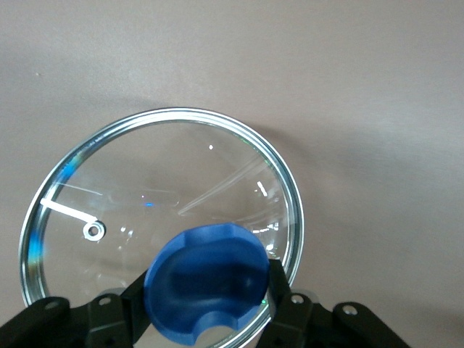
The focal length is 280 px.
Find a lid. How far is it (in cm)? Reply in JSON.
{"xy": [162, 173], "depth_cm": 26.6}
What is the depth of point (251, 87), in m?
0.25
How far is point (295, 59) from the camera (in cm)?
24.4
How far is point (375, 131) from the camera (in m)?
0.26
